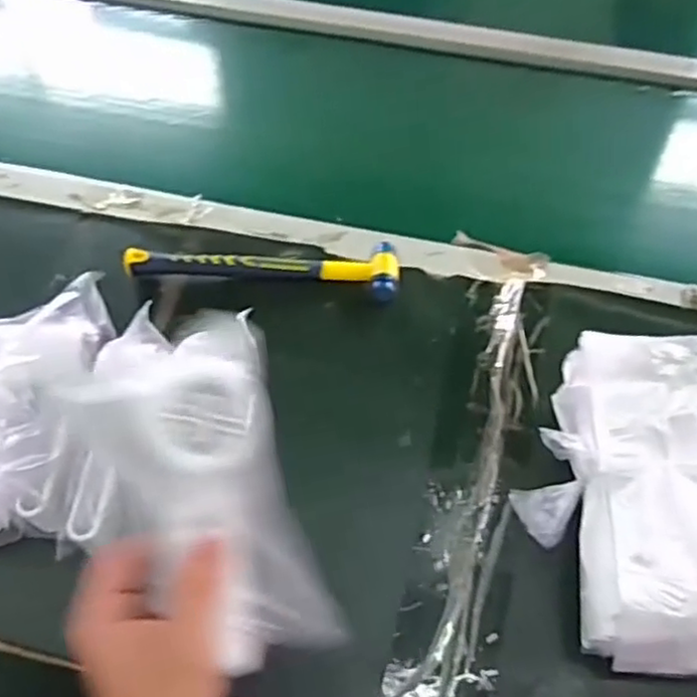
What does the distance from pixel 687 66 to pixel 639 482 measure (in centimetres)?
61.6

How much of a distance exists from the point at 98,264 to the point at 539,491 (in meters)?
0.46

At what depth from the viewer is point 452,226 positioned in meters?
1.07

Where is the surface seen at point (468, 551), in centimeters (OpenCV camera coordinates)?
(9.0, 15.2, 49.0)

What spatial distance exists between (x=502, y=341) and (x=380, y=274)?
12.3cm

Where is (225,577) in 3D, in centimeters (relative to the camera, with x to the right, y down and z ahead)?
(-6.3, 11.8, 33.7)

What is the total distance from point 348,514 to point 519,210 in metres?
0.62

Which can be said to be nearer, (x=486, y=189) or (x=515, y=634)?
(x=515, y=634)

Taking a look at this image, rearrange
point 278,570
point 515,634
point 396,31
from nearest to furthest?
point 278,570 → point 515,634 → point 396,31

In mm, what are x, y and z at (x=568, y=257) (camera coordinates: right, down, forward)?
(317, -124, 1006)

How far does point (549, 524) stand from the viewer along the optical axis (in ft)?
1.53

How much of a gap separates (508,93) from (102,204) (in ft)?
1.90

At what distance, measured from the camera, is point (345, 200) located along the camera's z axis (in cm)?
107.9

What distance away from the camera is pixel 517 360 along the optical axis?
1.903ft

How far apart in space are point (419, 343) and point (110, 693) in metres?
0.38

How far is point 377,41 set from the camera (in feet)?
3.40

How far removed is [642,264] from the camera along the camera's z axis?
0.94 meters

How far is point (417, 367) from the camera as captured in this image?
590mm

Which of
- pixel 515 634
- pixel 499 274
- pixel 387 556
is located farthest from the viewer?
pixel 499 274

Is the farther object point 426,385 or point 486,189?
point 486,189

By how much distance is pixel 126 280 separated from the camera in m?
0.65

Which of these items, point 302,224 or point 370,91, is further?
point 370,91

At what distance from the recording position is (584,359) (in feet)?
1.69
